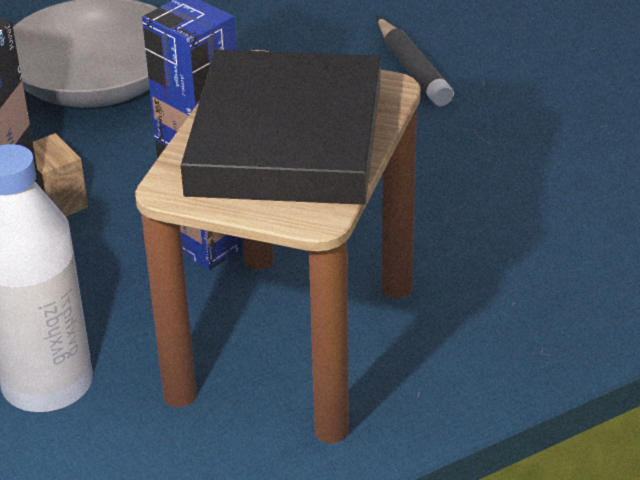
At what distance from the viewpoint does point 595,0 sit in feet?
4.20

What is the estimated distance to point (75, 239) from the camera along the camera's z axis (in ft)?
3.40

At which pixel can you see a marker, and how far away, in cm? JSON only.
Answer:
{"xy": [416, 64], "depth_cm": 117.4}

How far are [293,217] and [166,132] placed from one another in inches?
7.74

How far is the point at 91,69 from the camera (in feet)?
3.94

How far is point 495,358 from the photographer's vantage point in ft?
3.06

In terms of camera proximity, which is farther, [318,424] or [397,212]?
[397,212]

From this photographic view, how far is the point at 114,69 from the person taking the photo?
1200mm

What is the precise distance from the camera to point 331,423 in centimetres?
86.7

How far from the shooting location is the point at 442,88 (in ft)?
3.76

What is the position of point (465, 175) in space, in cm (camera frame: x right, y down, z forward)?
(10.7, -4.7, 108.5)

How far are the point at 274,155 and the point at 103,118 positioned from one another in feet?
1.27

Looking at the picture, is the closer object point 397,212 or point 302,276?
point 397,212

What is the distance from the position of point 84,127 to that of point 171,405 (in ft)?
1.04

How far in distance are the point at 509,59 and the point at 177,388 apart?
1.517 ft

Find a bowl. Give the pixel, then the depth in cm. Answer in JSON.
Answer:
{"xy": [84, 52], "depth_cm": 122.1}

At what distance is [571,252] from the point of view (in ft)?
3.32

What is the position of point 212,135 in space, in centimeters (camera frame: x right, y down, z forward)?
(-5.9, -5.8, 81.3)
